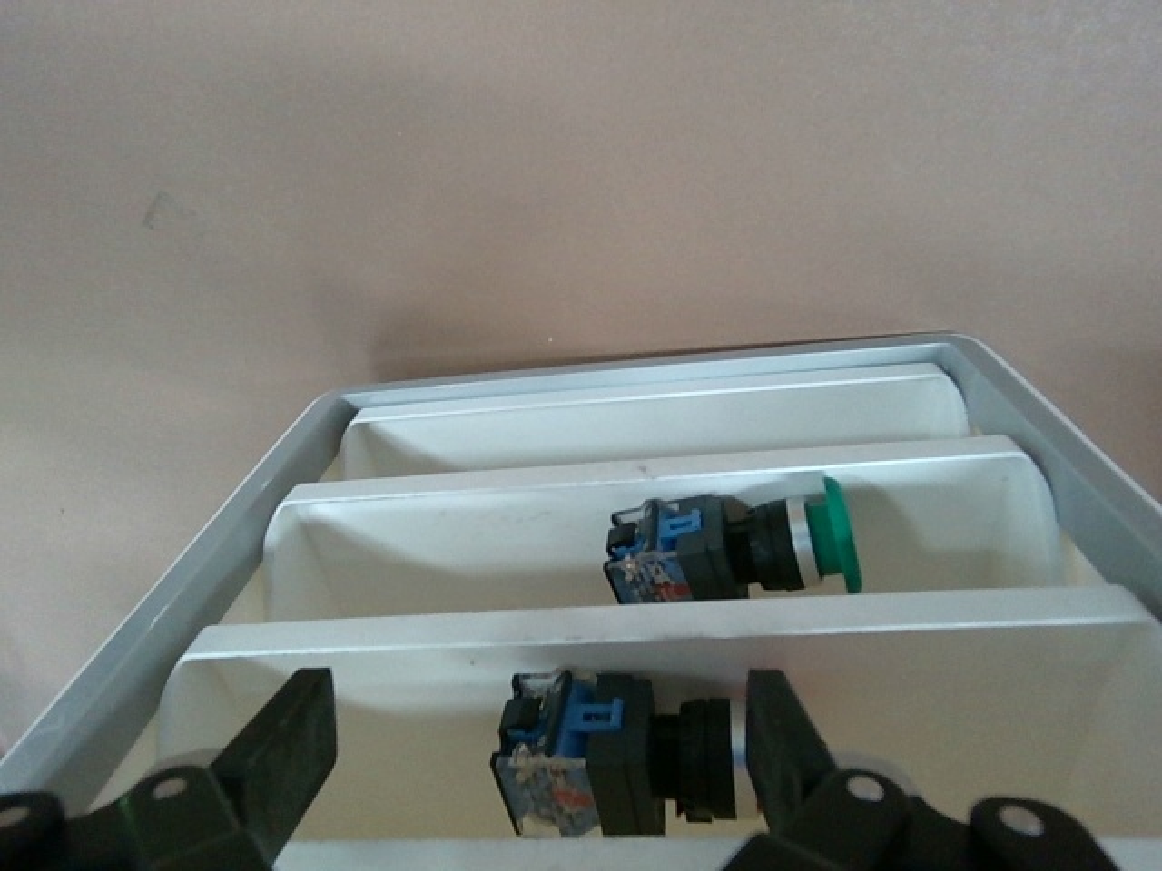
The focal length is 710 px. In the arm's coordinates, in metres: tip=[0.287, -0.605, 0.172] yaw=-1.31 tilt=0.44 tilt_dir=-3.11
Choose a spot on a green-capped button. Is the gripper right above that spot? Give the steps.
Green-capped button: pixel (797, 543)
Going straight down, the gripper lands at: (554, 649)
Offset right in the picture ≈ 0.067 m
Offset up in the picture ≈ 0.004 m
Picture right, in the arm's axes = (cos(yaw), sin(yaw)) = (cos(-1.31), sin(-1.31)) = (0.258, -0.966)
Picture up, in the arm's axes = (-sin(yaw), cos(yaw)) = (0.966, 0.258)
Move = offset right × picture right + offset up × picture up = 0.067 × (0.258, -0.966) + 0.004 × (0.966, 0.258) = (0.021, -0.064) m
Target = tip + move = (0.287, -0.605) + (0.021, -0.064) = (0.308, -0.669) m
Distance to move = √(0.021² + (-0.064)²) = 0.067 m
Lined up (within 0.02 m)? 0.067 ≥ 0.02, so no
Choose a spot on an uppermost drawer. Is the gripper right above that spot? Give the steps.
Uppermost drawer: pixel (663, 421)
Going straight down, the gripper lands at: (554, 649)
Offset right in the picture ≈ 0.027 m
Offset up in the picture ≈ -0.003 m
Picture right, in the arm's axes = (cos(yaw), sin(yaw)) = (cos(-1.31), sin(-1.31)) = (0.258, -0.966)
Picture up, in the arm's axes = (-sin(yaw), cos(yaw)) = (0.966, 0.258)
Move = offset right × picture right + offset up × picture up = 0.027 × (0.258, -0.966) + (-0.003) × (0.966, 0.258) = (0.004, -0.027) m
Target = tip + move = (0.287, -0.605) + (0.004, -0.027) = (0.291, -0.632) m
Distance to move = √(0.004² + (-0.027)²) = 0.027 m
Lined up (within 0.02 m)? 0.027 ≥ 0.02, so no
